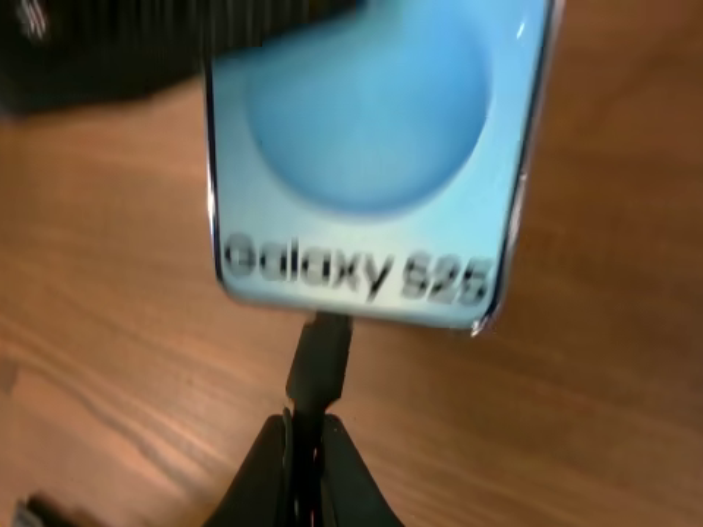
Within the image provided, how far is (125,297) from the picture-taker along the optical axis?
1.390 feet

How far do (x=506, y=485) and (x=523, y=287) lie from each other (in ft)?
0.399

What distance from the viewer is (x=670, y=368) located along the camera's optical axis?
0.275 meters

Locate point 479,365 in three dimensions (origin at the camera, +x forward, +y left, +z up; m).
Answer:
(0.310, -0.080, -0.064)

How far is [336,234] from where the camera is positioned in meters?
0.110

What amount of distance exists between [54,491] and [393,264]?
507 mm

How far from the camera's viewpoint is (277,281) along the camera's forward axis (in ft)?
0.379

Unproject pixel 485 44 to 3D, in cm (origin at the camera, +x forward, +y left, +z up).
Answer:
(9.4, -2.6, 4.2)

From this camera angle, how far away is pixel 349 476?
6.8 cm

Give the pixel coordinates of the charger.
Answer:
(320, 363)

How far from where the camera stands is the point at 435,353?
0.320 m

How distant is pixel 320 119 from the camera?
0.337 feet

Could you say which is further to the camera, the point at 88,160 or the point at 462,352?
the point at 88,160

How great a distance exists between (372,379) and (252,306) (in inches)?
4.37

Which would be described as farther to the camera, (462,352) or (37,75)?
(462,352)

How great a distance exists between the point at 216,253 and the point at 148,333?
0.337 m

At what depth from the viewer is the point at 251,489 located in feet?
0.206

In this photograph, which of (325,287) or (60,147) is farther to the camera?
(60,147)
